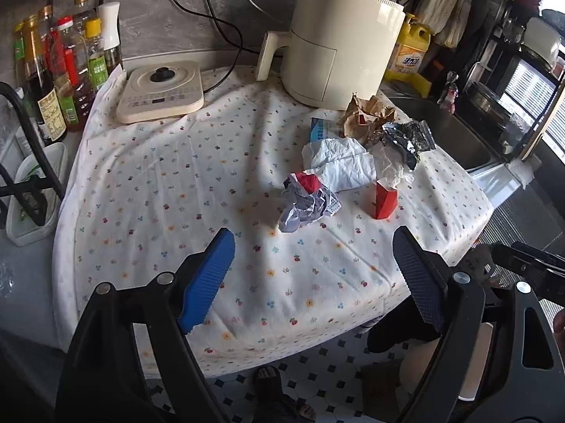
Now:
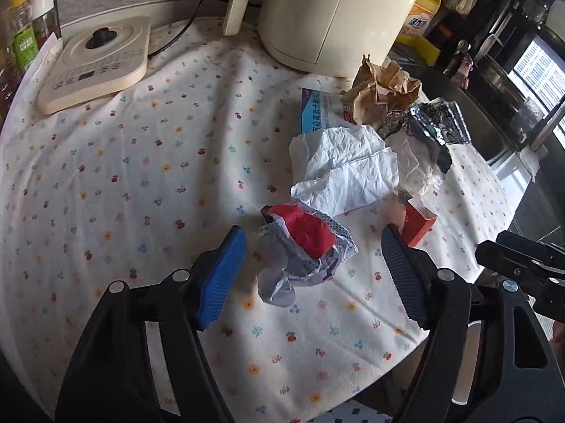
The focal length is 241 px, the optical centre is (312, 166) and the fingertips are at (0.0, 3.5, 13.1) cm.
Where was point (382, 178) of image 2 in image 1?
[363, 171]
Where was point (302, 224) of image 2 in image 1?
[304, 177]
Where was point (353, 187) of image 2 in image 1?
[342, 176]
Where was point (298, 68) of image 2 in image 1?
[310, 104]
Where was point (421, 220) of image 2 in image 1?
[385, 193]
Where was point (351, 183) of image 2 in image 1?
[340, 173]
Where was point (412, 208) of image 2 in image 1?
[380, 186]
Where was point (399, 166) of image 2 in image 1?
[376, 164]
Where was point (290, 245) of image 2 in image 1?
[298, 188]
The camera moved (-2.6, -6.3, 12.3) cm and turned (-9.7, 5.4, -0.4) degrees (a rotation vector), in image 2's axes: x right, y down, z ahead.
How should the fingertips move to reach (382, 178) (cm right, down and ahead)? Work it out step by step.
Same point in image 1: (363, 171)
Lens distortion: small
Without the rotation = (363, 171) rotated by (9.7, -5.4, 0.4) degrees = (340, 130)
Parallax in y = 130 - 178 = -48 px
Pixels from centre = 130 - 166 = -36 px
Depth = (focal length · move down - pixels from centre · move ahead) / parallax = (241 · (-6.3) - (-36) · 12.3) / (-48) = (-1518.3 - (-442.8)) / (-48) = -1075.5 / (-48) = 22.4 cm
Right of the camera ≈ 6.8 cm
Down from the camera ≈ 1.1 cm
From the fingertips = (right, down, depth) - fingertips = (6.8, 1.1, 22.4) - (0.0, 3.5, 13.1) = (6.8, -2.4, 9.3) cm
Between the fingers? no
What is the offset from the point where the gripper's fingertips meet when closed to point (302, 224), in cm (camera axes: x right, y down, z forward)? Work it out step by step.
Same point in image 1: (304, 177)
Lens distortion: small
Without the rotation = (304, 177) rotated by (9.7, -5.4, 0.4) degrees = (281, 136)
Parallax in y = 136 - 224 = -88 px
Pixels from centre = 136 - 166 = -30 px
Depth = (focal length · move down - pixels from centre · move ahead) / parallax = (241 · (-6.3) - (-30) · 12.3) / (-88) = (-1518.3 - (-369)) / (-88) = -1149.3 / (-88) = 13.1 cm
Right of the camera = (x - centre x) · depth / focal length = (302 - 312) · 13.1 / 241 = -0.5 cm
Down from the camera = (y - centre y) · depth / focal length = (224 - 166) · 13.1 / 241 = 3.2 cm
From the fingertips = (right, down, depth) - fingertips = (-0.5, 3.2, 13.1) - (0.0, 3.5, 13.1) = (-0.5, -0.3, 0.0) cm
Between the fingers? yes
